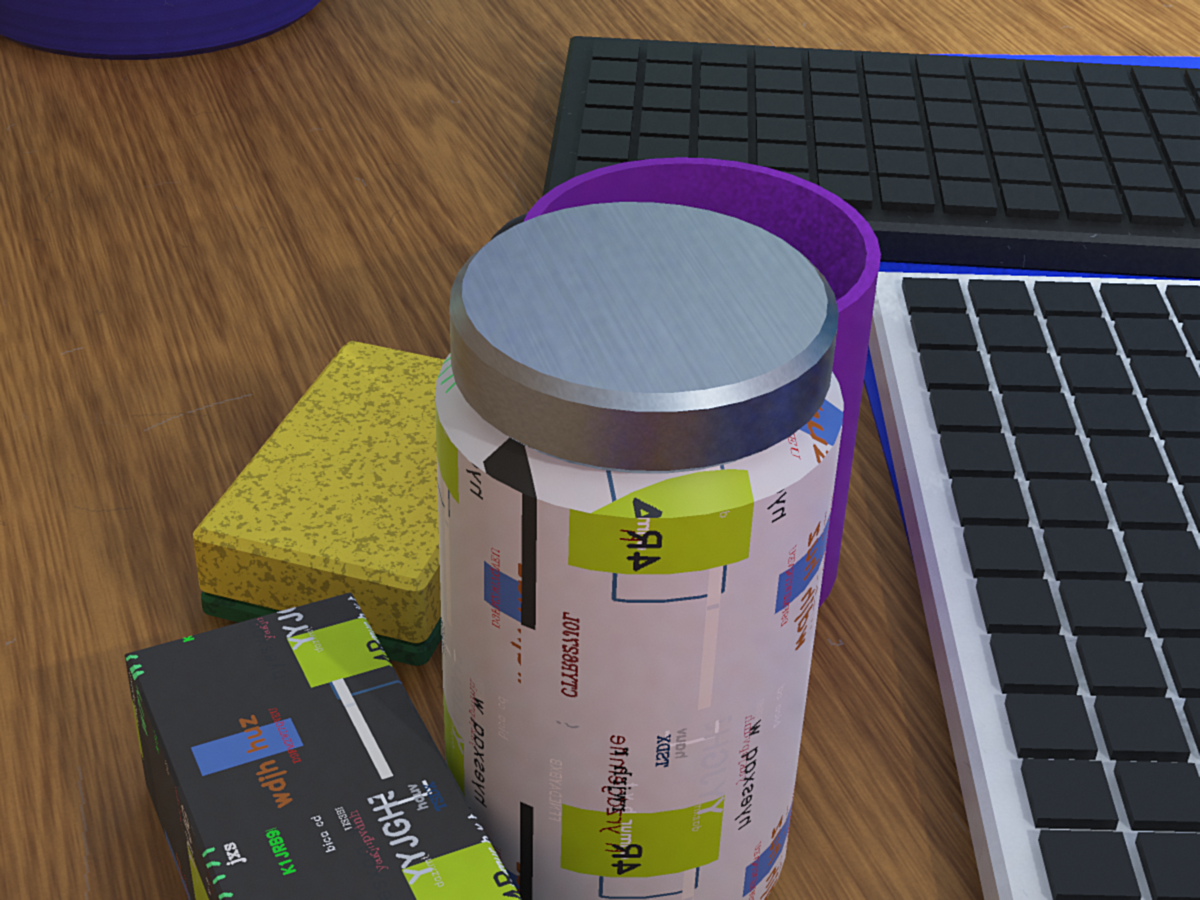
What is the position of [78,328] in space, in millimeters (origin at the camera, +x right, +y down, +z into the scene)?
(-149, -35, 525)

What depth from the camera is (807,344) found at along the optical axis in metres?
0.28

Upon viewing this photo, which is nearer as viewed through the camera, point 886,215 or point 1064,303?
point 1064,303

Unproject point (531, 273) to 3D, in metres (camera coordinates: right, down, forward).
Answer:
(-0.011, -0.029, 0.300)

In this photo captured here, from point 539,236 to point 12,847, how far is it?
6.66 inches

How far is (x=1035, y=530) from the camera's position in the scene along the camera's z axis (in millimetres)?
438

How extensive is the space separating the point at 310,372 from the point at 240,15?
0.720 ft

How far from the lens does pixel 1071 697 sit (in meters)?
0.39

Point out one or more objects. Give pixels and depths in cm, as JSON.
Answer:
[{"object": "sponge", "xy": [339, 506], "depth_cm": 42.2}]

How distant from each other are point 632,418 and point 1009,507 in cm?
19.2

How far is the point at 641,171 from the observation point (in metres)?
0.43

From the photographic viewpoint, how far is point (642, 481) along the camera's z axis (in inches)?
11.11

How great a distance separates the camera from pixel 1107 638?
0.40 meters

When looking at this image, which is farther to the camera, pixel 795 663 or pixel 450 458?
pixel 795 663

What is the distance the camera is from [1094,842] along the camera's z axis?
35.5cm

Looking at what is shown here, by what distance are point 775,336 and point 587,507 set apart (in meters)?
0.04

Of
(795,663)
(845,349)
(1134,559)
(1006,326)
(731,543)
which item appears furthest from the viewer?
(1006,326)

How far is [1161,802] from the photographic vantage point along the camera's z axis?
36.4 cm
